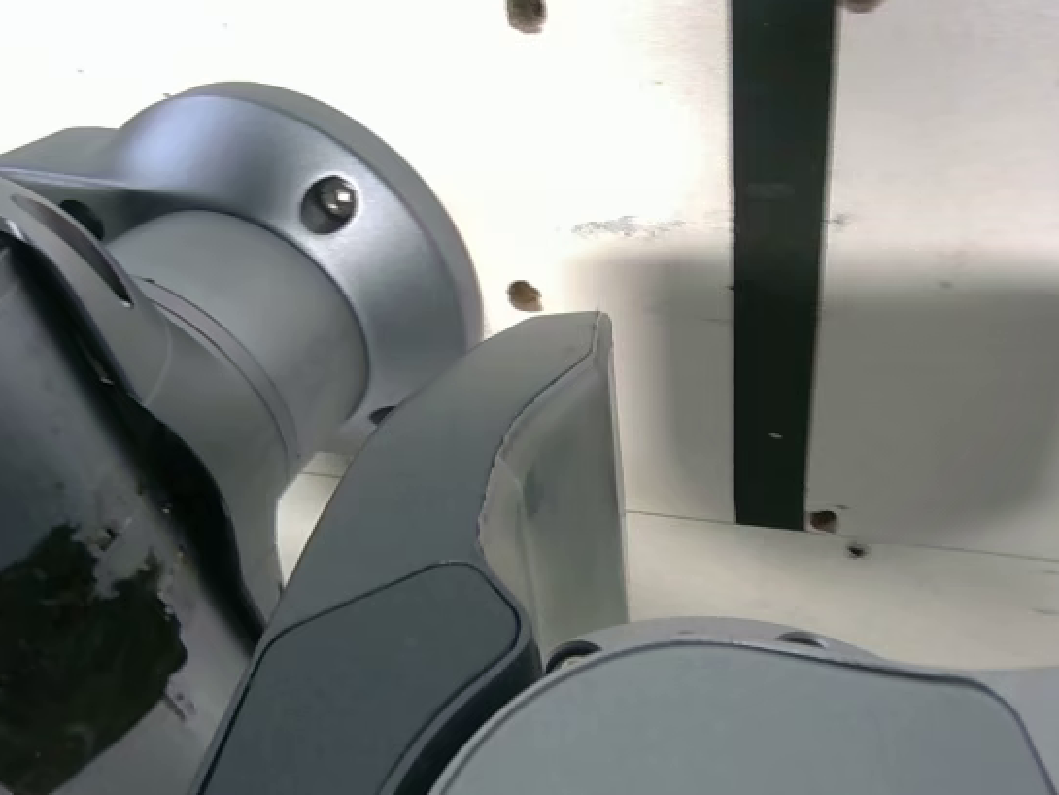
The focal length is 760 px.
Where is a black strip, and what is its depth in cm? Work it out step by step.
Pixel: (782, 214)
Edges: (733, 226), (824, 226)
Apparent size = 824 - 733 = 91 px
True size: about 1.9 cm
Depth = focal length * true size / apparent size = 760 * 1.9 / 91 = 15.9 cm
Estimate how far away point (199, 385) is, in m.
0.14
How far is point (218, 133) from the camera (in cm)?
16.7
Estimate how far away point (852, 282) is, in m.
0.17
